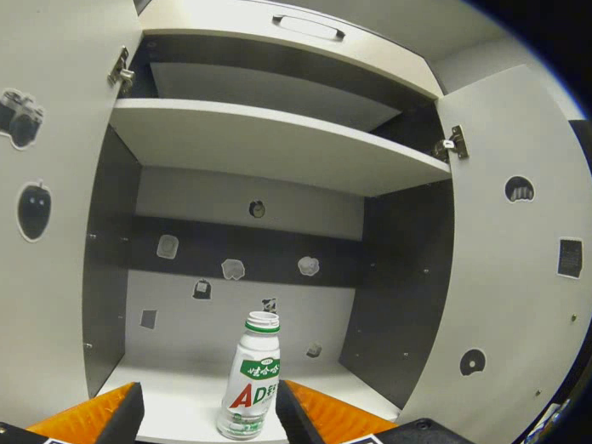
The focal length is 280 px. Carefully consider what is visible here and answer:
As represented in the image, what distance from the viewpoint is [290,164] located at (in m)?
0.460

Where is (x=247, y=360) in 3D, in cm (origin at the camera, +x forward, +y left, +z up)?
(25.0, 4.3, -16.5)

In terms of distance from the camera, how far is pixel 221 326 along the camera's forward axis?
486 mm

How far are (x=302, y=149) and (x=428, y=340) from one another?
37.7 cm

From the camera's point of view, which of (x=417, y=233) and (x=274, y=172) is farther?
(x=274, y=172)

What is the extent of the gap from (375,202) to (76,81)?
1.913 feet

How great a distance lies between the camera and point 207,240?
49.6 centimetres

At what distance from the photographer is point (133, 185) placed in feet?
1.368

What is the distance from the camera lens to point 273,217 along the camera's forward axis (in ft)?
1.810

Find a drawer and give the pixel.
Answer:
(298, 34)

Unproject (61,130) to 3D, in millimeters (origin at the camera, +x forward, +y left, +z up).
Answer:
(133, 159, 86)

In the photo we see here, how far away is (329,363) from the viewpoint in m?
0.565

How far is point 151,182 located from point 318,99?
1.242ft

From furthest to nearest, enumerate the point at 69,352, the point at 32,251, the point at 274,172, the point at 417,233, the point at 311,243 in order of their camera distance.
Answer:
the point at 311,243, the point at 274,172, the point at 417,233, the point at 69,352, the point at 32,251

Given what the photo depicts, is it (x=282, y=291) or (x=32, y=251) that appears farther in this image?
(x=282, y=291)

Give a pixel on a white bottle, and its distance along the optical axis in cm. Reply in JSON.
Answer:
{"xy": [252, 377], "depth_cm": 24.6}

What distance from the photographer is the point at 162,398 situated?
0.954 ft

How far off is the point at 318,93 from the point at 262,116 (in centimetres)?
24.0

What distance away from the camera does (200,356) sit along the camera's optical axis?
1.528 ft
